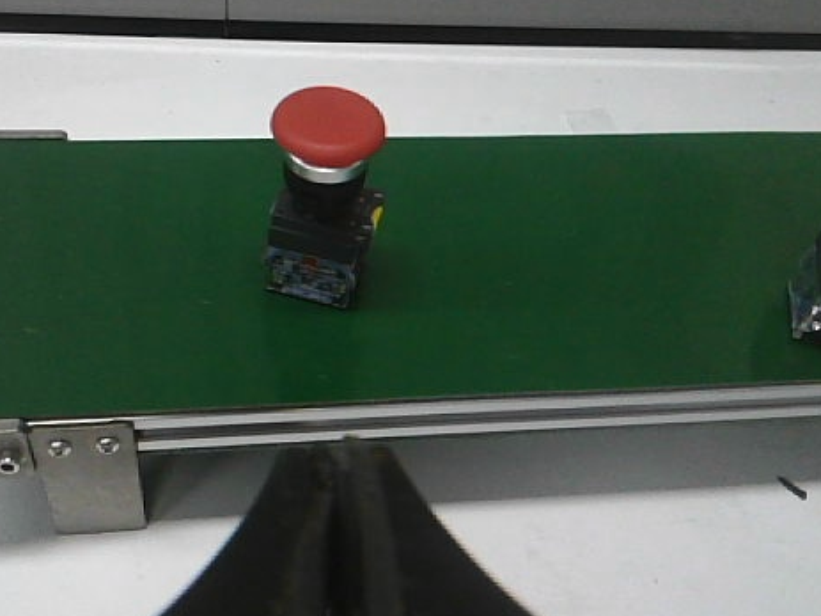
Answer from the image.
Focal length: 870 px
The red button near (x=328, y=126) has a depth from the camera of 27.5 cm.
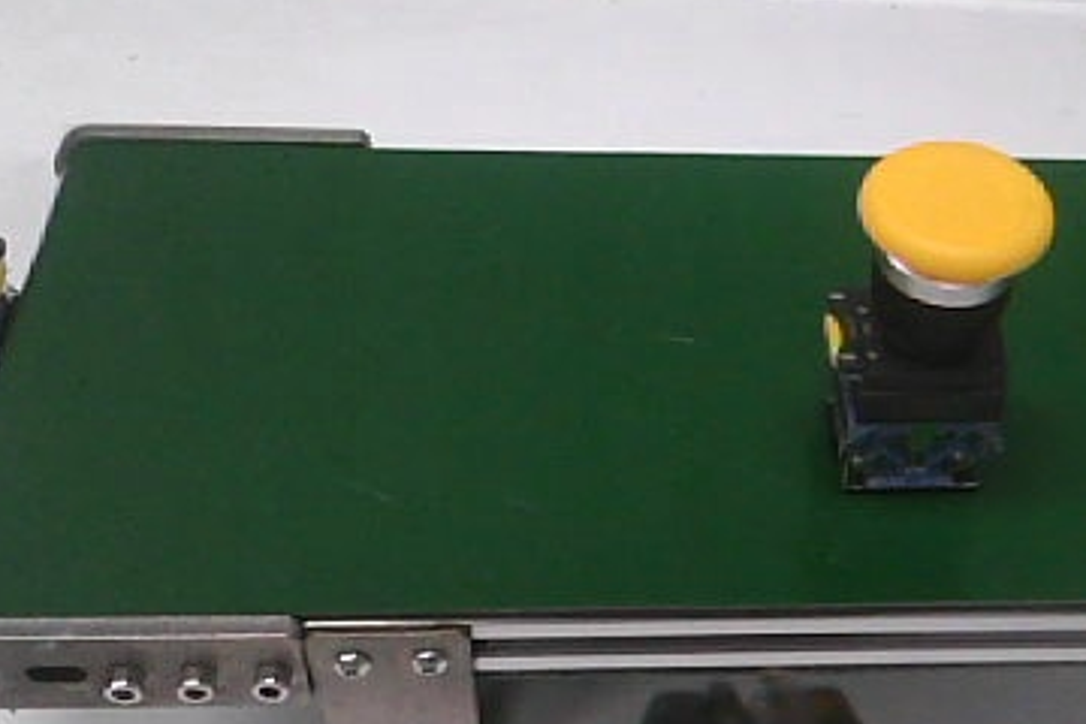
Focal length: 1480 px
The yellow button has a depth from the camera of 28.8 cm.
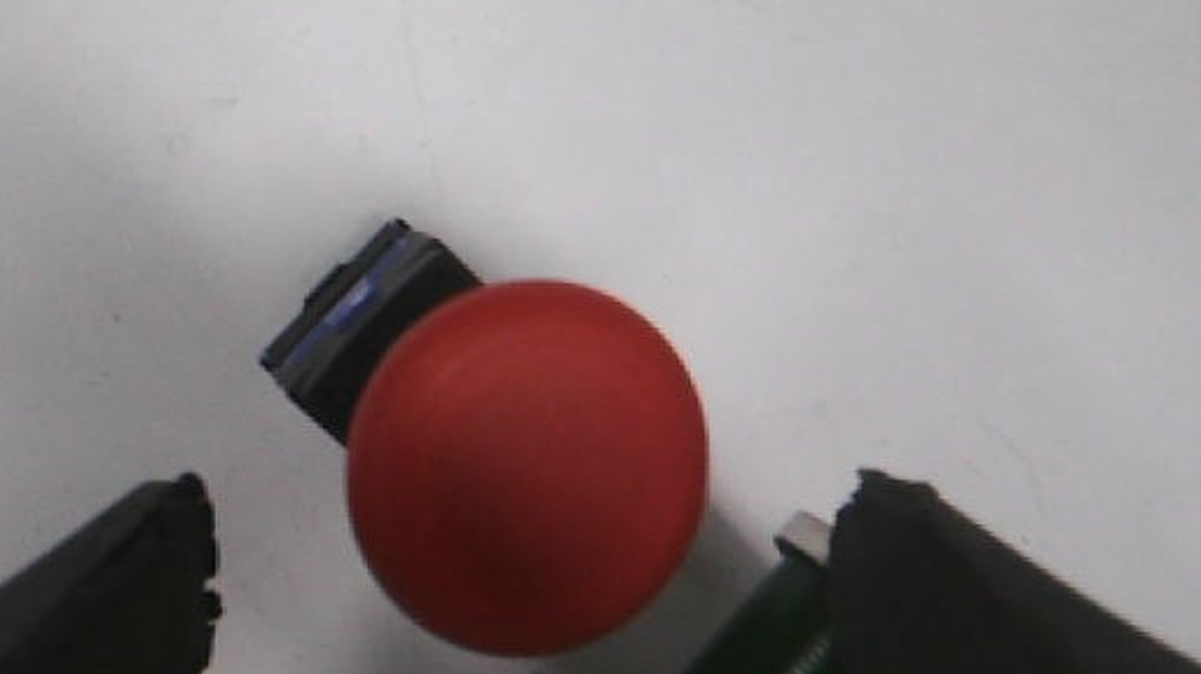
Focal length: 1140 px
The red button has a depth from the camera of 11.6 cm.
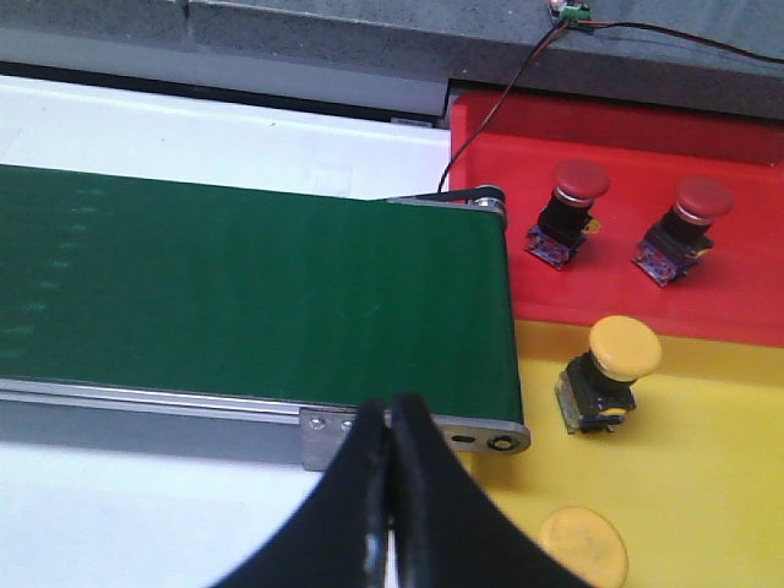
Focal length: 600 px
The red mushroom-cap button near (x=581, y=178) has a depth from the camera of 40.8 cm.
